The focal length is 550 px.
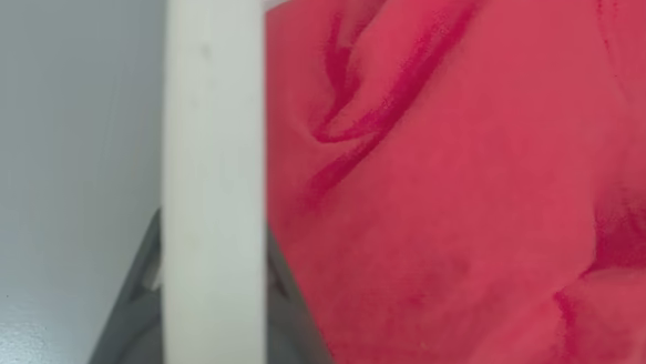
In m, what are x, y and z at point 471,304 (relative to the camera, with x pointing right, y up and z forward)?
(0.037, -0.031, 0.150)

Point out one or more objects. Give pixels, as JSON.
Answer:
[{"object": "white loop handle", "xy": [214, 30]}]

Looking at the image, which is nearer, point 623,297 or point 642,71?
point 623,297

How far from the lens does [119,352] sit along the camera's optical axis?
0.06 metres

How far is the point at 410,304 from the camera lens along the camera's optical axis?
15.1cm

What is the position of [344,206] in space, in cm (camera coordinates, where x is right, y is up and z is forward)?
(0.5, -0.7, 15.1)

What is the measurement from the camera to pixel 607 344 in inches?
6.36

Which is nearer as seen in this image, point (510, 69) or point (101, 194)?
point (510, 69)

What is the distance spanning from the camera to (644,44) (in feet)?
0.62

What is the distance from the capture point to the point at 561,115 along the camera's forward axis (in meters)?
0.16

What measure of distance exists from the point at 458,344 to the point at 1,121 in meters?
0.17

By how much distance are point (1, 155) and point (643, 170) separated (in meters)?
0.22

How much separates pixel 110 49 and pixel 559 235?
160 millimetres

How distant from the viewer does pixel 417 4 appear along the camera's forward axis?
16.1 cm

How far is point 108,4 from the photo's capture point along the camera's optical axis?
192 millimetres

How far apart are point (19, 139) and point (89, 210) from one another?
0.04 meters

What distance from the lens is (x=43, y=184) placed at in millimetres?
183

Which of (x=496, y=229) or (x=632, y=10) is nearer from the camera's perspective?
(x=496, y=229)
